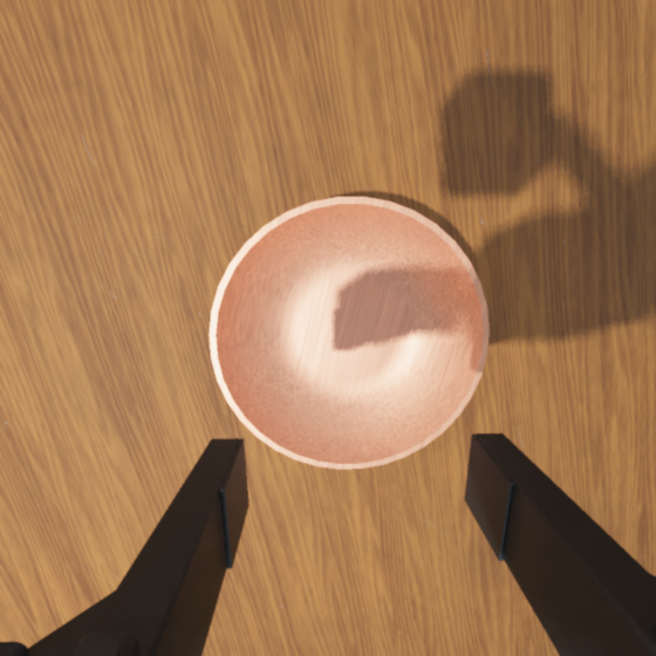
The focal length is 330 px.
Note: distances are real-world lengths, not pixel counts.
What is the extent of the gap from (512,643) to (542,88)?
1.176ft

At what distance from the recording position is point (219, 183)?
6.91 inches

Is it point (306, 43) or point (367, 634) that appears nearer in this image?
point (306, 43)

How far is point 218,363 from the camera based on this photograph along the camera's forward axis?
0.163 meters

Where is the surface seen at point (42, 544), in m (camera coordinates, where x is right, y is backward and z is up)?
(-0.184, -0.217, -0.140)

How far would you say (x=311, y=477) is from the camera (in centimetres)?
21.2

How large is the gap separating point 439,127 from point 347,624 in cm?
32.2

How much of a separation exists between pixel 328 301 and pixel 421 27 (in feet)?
0.464

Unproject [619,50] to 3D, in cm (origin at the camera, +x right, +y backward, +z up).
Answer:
(14.6, -16.8, 13.9)

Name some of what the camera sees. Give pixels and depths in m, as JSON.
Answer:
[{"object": "bowl", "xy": [349, 333], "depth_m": 0.189}]

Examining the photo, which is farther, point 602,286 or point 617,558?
point 602,286

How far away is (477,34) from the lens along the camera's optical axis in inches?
6.49

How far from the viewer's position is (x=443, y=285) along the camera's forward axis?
6.75 inches

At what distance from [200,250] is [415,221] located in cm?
11.3

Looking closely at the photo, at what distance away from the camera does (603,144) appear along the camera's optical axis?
0.176 metres

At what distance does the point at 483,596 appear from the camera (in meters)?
0.233

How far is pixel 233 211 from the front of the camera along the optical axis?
179 mm

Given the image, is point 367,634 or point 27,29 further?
point 367,634
